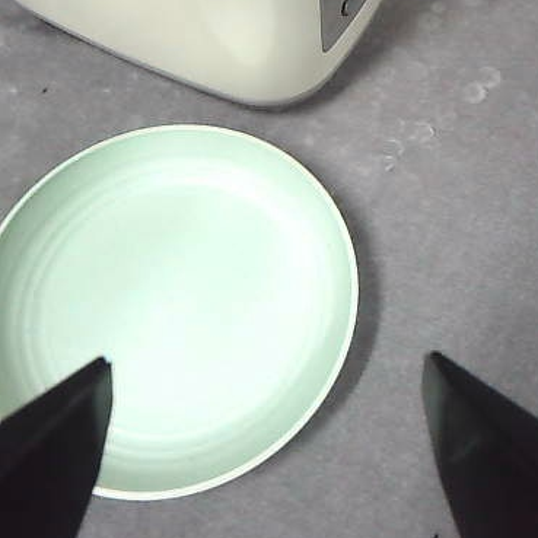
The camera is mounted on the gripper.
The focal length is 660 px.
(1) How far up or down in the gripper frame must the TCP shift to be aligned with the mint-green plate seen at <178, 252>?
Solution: 78 millimeters down
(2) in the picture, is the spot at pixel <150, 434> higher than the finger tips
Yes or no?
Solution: no
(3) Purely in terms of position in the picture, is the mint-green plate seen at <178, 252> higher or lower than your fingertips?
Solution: higher
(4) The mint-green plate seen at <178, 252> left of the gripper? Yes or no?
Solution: yes
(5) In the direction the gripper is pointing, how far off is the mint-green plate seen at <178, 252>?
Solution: about 229 millimeters
